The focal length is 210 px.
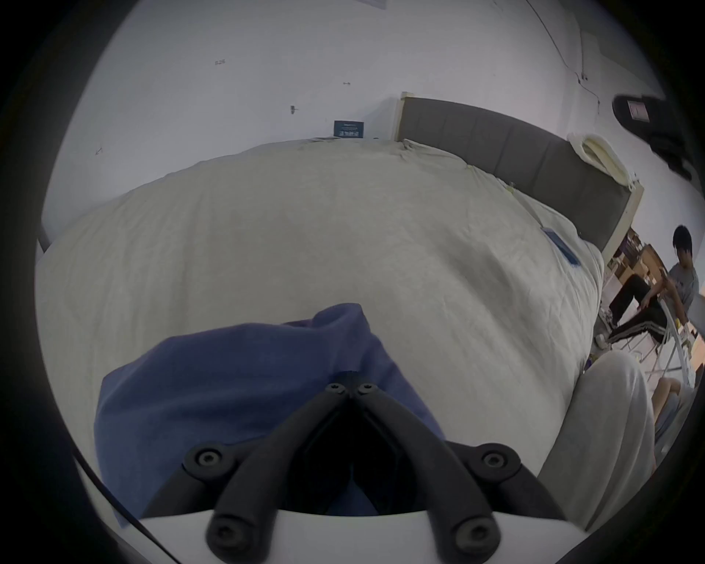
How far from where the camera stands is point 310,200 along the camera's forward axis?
1.083ft

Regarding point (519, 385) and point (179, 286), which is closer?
point (519, 385)

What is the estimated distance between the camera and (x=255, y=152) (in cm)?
63.5

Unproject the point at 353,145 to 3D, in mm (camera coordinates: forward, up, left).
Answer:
(731, 557, 1)

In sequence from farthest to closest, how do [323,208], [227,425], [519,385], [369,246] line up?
[323,208], [369,246], [519,385], [227,425]

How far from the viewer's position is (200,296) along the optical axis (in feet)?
0.574

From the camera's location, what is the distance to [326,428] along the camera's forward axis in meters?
0.066

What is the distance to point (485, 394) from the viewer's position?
0.142 m

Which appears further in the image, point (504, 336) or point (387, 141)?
point (387, 141)

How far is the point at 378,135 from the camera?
3.316ft

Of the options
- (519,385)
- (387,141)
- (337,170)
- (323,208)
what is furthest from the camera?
(387,141)

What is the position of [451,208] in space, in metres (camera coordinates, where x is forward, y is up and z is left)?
(0.378, 0.151, -0.201)

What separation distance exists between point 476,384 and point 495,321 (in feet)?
0.280

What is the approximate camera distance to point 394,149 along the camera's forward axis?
2.424 feet

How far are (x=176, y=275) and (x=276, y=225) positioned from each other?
14.8 cm

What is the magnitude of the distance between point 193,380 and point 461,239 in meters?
0.370

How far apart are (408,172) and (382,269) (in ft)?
1.360

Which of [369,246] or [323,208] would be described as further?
[323,208]

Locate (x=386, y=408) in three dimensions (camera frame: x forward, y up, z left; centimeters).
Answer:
(7.3, -5.0, -1.3)

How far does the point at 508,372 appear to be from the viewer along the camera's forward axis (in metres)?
0.156

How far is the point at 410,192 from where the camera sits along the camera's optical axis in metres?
0.403

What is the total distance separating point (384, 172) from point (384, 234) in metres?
0.303

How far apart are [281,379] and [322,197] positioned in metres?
0.305
